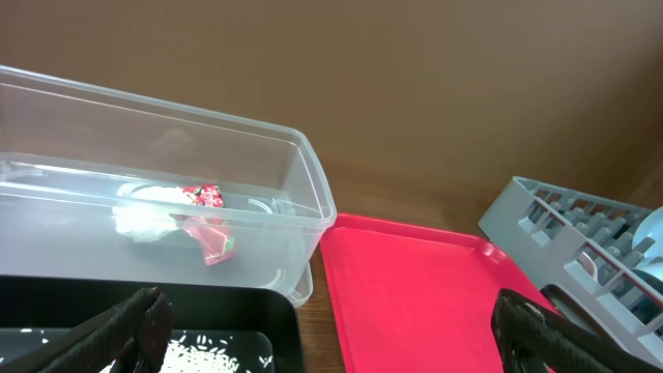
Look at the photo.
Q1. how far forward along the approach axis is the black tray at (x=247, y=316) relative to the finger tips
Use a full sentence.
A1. To be level with the black tray at (x=247, y=316), the gripper must still advance 12.4 cm.

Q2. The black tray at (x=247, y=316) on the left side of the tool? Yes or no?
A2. Yes.

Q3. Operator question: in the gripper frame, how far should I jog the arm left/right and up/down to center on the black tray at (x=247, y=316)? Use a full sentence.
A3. The alignment correction needed for the black tray at (x=247, y=316) in the end effector's frame is 6.8 cm to the left and 13.8 cm down.

